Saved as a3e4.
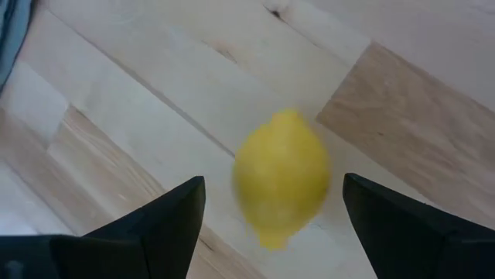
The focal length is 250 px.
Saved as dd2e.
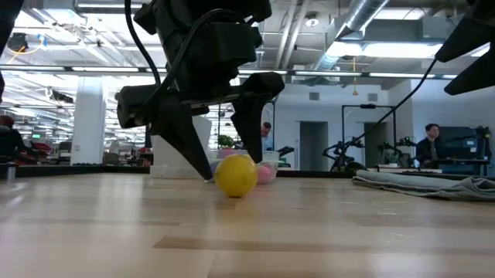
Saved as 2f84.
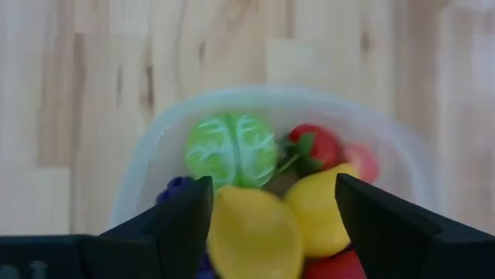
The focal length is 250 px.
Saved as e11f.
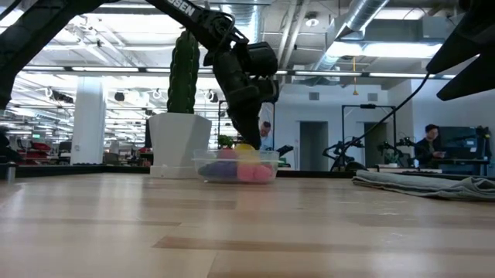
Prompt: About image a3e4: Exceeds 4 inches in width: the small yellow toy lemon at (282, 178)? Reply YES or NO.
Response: NO

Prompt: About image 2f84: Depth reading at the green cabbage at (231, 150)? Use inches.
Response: Maybe 5.1 inches.

